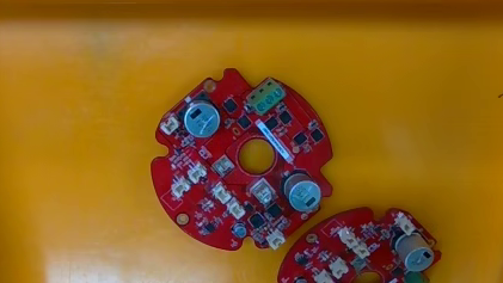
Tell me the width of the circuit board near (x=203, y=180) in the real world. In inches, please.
Somewhere near 3.6 inches.
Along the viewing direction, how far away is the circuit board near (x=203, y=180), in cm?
Looks like 23.7 centimetres.
